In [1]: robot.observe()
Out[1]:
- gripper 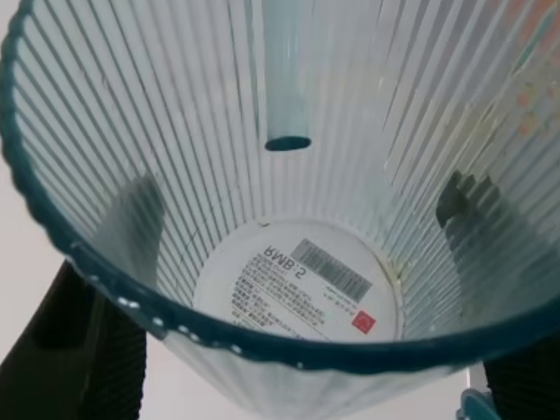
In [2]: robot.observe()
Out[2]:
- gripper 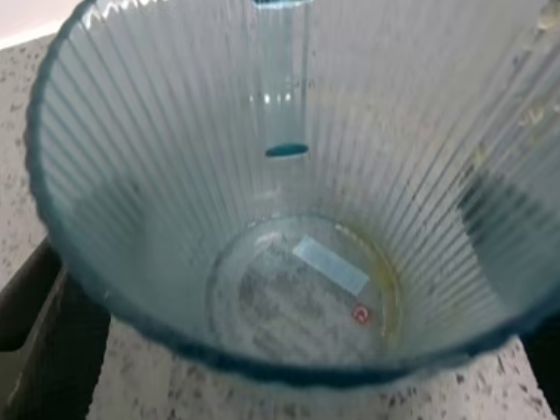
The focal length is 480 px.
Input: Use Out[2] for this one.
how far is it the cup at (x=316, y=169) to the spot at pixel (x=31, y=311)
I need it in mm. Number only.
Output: 99
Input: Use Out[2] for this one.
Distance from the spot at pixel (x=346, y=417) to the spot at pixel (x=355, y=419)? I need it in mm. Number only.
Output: 3
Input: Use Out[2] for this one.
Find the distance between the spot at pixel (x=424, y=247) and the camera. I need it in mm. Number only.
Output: 140
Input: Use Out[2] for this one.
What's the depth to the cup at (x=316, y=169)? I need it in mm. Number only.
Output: 158
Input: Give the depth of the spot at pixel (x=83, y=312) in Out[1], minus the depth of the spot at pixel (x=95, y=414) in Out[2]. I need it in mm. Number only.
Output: -66
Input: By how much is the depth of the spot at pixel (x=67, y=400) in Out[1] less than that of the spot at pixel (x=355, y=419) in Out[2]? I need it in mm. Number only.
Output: 79
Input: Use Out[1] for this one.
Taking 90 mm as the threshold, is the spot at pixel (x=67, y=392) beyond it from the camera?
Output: no
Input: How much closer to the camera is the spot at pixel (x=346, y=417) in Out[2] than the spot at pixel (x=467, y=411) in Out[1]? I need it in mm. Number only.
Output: 305
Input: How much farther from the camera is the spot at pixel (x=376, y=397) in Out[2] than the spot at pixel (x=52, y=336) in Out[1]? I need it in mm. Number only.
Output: 72
